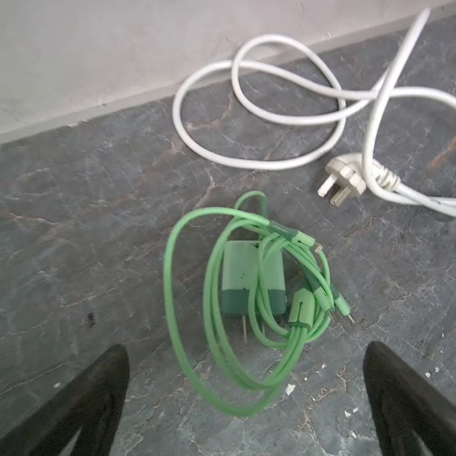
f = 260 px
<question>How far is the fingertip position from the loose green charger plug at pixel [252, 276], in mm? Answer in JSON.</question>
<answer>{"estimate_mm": 72}</answer>
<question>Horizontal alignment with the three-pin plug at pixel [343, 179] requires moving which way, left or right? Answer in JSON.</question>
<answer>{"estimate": "right"}</answer>
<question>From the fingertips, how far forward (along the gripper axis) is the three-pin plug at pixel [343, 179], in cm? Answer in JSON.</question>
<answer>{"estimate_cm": 12.7}</answer>
